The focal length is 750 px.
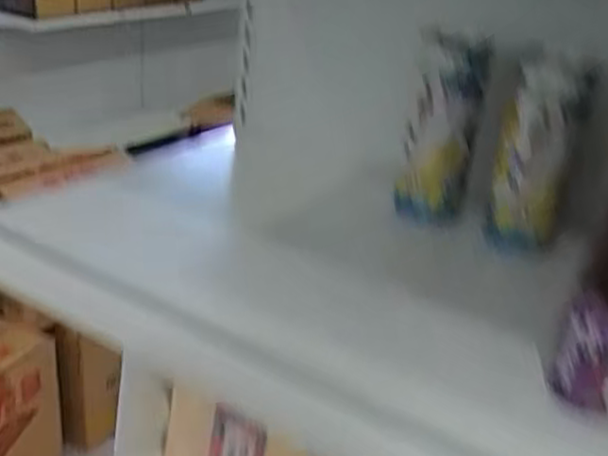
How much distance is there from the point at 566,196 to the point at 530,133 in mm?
56

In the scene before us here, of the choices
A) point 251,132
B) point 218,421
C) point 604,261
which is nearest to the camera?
point 604,261

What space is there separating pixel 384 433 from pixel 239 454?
0.881ft

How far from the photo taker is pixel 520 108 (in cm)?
49.6

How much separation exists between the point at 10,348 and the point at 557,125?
1.427 m

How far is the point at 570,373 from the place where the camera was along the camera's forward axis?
35.9 centimetres

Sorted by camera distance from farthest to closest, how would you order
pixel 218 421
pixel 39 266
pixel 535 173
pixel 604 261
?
pixel 218 421
pixel 535 173
pixel 39 266
pixel 604 261

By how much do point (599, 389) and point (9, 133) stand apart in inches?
83.40

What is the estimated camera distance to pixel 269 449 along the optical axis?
1.835 ft

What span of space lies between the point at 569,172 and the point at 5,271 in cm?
37.4

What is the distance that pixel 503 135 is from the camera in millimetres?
525

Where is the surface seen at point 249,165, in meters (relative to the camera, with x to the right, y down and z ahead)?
(-0.055, -0.063, 0.756)

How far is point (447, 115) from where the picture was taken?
531 millimetres

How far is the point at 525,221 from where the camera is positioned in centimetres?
51.6

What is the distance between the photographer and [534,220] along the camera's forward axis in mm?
518

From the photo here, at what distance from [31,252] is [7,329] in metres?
1.355

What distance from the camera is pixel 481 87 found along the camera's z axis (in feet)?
1.723

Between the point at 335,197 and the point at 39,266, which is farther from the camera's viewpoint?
the point at 335,197

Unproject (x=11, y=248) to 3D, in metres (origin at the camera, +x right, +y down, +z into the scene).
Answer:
(-0.183, 0.013, 0.470)

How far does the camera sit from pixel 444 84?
1.689 ft

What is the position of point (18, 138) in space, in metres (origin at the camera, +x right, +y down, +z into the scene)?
(-0.830, -0.261, 2.176)

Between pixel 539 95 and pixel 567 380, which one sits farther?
pixel 539 95

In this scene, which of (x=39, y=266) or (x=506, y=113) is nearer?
(x=39, y=266)
